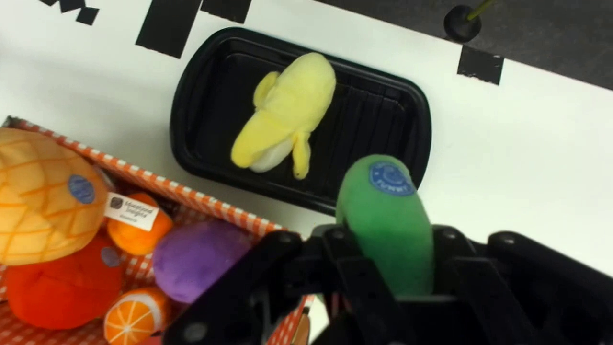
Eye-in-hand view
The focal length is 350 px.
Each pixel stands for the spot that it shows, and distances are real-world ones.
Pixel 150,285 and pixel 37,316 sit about 0.089 metres from each other.
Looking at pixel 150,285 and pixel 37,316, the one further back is pixel 150,285.
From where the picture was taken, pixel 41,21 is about 0.373 metres away.
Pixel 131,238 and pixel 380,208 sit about 0.246 metres from each other.
